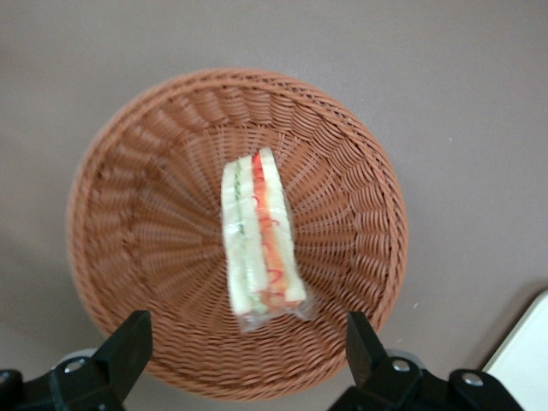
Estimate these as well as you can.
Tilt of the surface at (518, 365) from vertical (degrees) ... 89
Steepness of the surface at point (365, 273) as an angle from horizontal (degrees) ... 64
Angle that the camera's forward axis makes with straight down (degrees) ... 9
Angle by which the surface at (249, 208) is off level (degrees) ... 47
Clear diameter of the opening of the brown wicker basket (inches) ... 10.7
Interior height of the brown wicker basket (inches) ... 1.8
